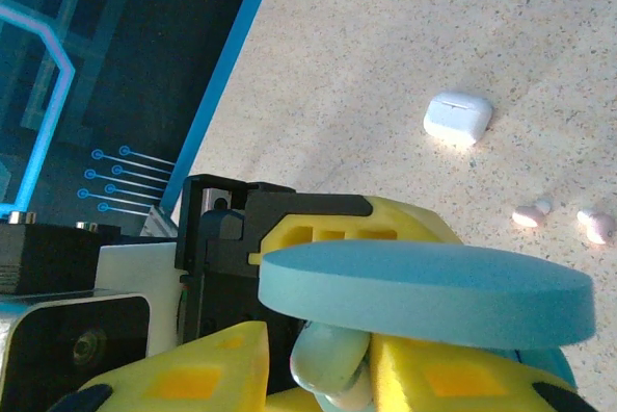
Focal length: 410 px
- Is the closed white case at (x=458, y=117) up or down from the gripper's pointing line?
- Move the gripper down.
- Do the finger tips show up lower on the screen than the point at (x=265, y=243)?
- Yes.
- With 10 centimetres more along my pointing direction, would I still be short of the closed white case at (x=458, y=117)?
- yes
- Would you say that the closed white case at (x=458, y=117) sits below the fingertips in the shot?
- No.
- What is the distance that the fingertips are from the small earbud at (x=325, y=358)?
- Around 0.9 centimetres, I'd say.
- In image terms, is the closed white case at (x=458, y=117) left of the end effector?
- no
